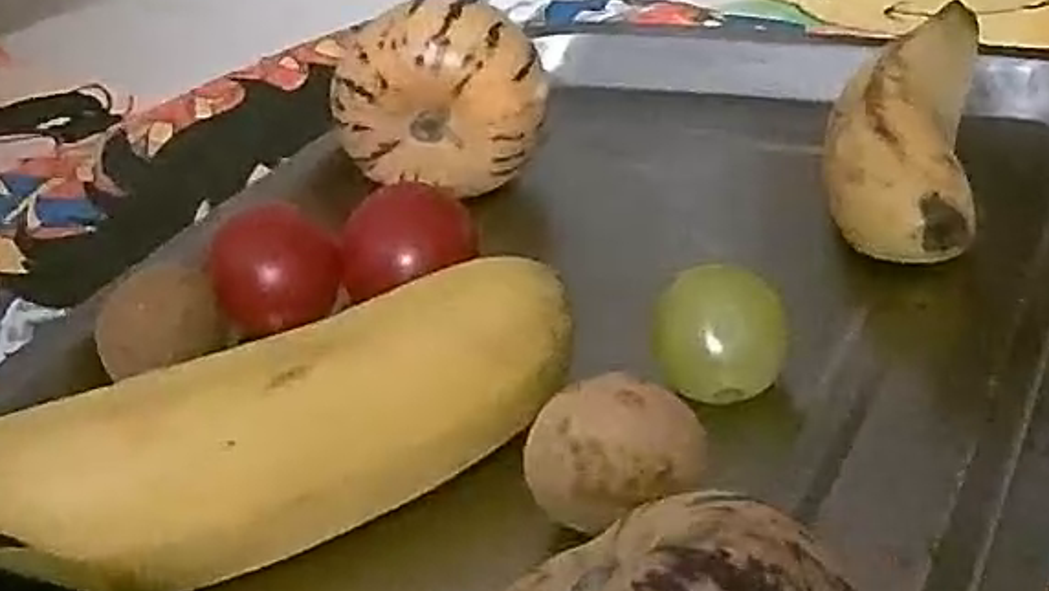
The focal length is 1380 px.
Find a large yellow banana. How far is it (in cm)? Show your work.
Pixel: (200, 474)
Edge pixels: (212, 357), (278, 561)
Size in pixels = sqrt((278 - 212)^2 + (561 - 357)^2) = 214 px
Actual size ≈ 3.5 cm
Depth = focal length * actual size / size in pixels = 1380 * 3.5 / 214 = 22.6 cm
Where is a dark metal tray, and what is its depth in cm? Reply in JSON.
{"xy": [923, 432], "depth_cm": 24.6}
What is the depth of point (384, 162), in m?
0.332
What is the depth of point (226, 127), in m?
0.396
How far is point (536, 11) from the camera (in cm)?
46.6
